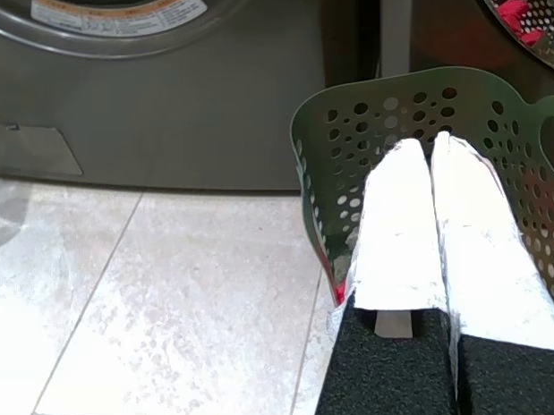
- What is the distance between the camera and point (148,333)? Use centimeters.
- approx. 85.7 centimeters
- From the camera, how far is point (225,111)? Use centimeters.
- approx. 84.9 centimeters
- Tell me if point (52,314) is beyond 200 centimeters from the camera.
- no
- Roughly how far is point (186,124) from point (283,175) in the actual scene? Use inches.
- approx. 6.5 inches
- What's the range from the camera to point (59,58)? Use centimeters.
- approx. 83.0 centimeters
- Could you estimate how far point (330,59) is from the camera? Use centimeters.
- approx. 76.2 centimeters
